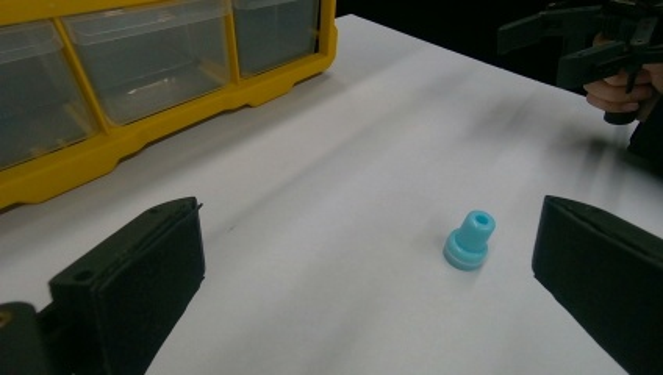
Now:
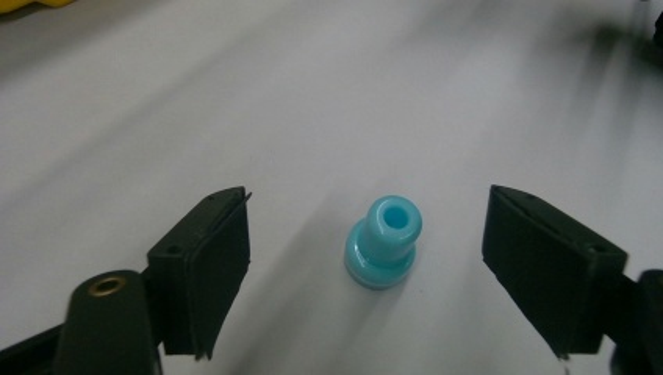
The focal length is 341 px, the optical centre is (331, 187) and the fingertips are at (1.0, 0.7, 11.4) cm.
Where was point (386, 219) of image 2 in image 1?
[477, 219]
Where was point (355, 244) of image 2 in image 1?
[454, 240]
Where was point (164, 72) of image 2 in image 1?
[321, 146]
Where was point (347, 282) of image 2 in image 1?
[447, 265]
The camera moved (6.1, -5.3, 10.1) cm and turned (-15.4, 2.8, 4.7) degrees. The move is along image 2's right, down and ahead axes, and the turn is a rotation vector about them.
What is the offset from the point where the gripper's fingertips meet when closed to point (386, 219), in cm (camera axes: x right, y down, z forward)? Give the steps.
Match in image 1: (477, 219)
Lens distortion: small
With the camera's turn undone = (477, 219) rotated by (15.4, -2.8, -4.7) degrees = (458, 116)
Disparity in y = 116 - 219 = -103 px
Pixels from centre = 116 - 187 = -71 px
Depth = (focal length * move down - pixels from centre * move ahead) / disparity = (341 * (-5.3) - (-71) * 10.1) / (-103) = (-1807.3 - (-717.1)) / (-103) = -1090.2 / (-103) = 10.6 cm
Right of the camera = (x - centre x) * depth / focal length = (386 - 331) * 10.6 / 341 = 1.7 cm
Down from the camera = (y - centre y) * depth / focal length = (219 - 187) * 10.6 / 341 = 1.0 cm
From the fingertips = (right, down, depth) - fingertips = (1.7, 1.0, 10.6) - (1.0, 0.7, 11.4) = (0.7, 0.3, -0.8) cm
Between the fingers? yes
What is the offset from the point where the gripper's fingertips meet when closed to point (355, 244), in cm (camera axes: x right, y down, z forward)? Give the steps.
Match in image 1: (454, 240)
Lens distortion: small
With the camera's turn undone = (454, 240) rotated by (15.4, -2.8, -4.7) degrees = (435, 138)
Disparity in y = 138 - 244 = -106 px
Pixels from centre = 138 - 187 = -49 px
Depth = (focal length * move down - pixels from centre * move ahead) / disparity = (341 * (-5.3) - (-49) * 10.1) / (-106) = (-1807.3 - (-494.9)) / (-106) = -1312.4 / (-106) = 12.4 cm
Right of the camera = (x - centre x) * depth / focal length = (355 - 331) * 12.4 / 341 = 0.9 cm
Down from the camera = (y - centre y) * depth / focal length = (244 - 187) * 12.4 / 341 = 2.1 cm
From the fingertips = (right, down, depth) - fingertips = (0.9, 2.1, 12.4) - (1.0, 0.7, 11.4) = (-0.1, 1.4, 1.0) cm
Between the fingers? maybe
